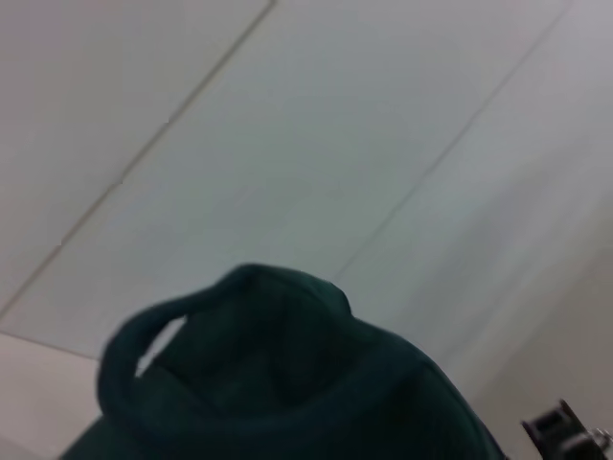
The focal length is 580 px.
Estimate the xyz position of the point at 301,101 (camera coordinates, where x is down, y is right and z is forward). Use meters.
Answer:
(-0.121, 0.001, 0.537)

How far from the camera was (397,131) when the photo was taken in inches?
26.07

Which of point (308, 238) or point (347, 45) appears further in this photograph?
point (308, 238)

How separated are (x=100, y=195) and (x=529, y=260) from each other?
1010mm

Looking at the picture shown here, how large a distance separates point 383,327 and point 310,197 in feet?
1.295

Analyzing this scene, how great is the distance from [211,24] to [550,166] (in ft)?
2.493

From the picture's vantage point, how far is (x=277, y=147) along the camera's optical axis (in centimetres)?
55.1

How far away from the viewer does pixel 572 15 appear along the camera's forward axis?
753mm

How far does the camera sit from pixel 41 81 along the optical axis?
14.93 inches

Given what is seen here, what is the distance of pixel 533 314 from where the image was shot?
1511mm

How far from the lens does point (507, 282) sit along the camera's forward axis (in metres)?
1.220

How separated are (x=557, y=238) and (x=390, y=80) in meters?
0.837

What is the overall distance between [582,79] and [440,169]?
304 millimetres

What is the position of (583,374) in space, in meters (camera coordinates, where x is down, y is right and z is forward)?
(0.369, 0.736, 1.533)

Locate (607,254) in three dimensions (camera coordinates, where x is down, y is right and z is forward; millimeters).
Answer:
(60, 831, 1595)

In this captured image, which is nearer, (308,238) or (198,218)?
(198,218)

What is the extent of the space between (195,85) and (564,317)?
1426mm

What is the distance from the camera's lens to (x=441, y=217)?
2.809 feet

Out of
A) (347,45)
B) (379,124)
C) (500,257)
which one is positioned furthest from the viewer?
(500,257)

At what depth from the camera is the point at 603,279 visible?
5.195ft

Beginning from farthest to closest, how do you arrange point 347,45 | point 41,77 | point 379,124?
point 379,124 > point 347,45 > point 41,77

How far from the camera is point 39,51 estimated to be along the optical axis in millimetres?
368

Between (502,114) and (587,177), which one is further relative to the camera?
(587,177)
